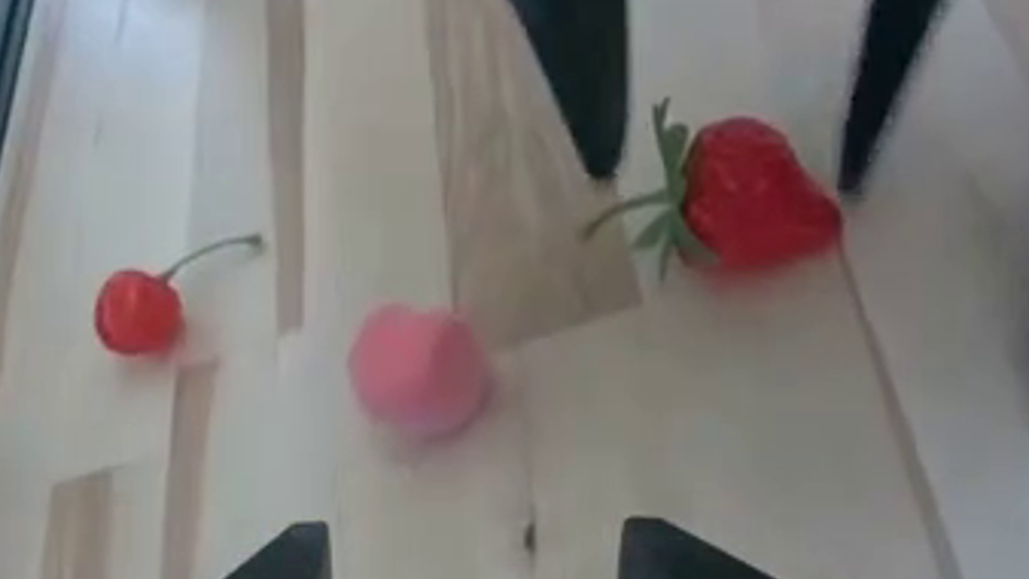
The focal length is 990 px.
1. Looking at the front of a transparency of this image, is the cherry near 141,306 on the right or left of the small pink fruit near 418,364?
Left.
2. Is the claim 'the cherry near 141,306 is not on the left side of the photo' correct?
No.
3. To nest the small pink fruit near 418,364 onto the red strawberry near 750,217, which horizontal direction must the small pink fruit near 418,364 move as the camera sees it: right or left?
Right.
